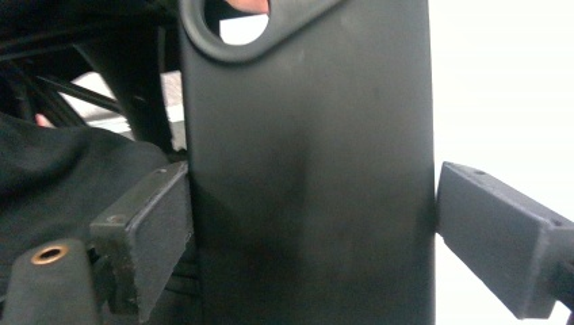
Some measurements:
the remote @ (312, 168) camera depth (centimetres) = 8.1
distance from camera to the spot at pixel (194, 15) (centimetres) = 9.4
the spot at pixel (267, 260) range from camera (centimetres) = 8.3
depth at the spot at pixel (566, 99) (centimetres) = 27.7
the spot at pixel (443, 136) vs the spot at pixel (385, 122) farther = spot at pixel (443, 136)
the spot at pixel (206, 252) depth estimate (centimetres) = 8.5
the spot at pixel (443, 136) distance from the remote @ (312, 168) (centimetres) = 23.3
